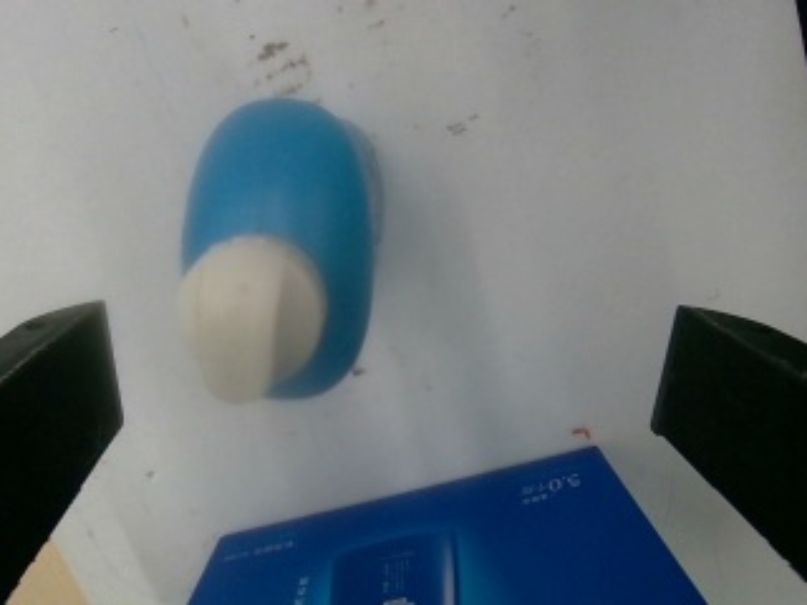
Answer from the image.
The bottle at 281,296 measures 50 millimeters across.
